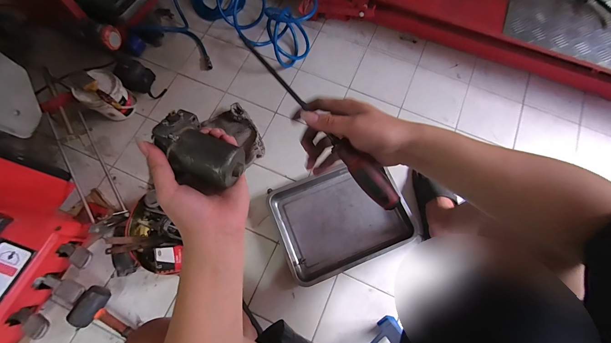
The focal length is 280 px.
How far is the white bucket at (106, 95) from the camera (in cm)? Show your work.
Opposite edges: (68, 78), (134, 111)
True size ≈ 24.1 cm
Size in the image = sqrt((134 - 68)^2 + (111 - 78)^2) = 74 px
Distance from the camera = focal length * true size / size in the image = 280 * 24.1 / 74 = 91.2 cm
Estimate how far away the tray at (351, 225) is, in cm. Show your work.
Opposite edges: (281, 241), (403, 199)
True size ≈ 39.4 cm
Size in the image = sqrt((403 - 281)^2 + (241 - 199)^2) = 129 px
Distance from the camera = focal length * true size / size in the image = 280 * 39.4 / 129 = 85.5 cm
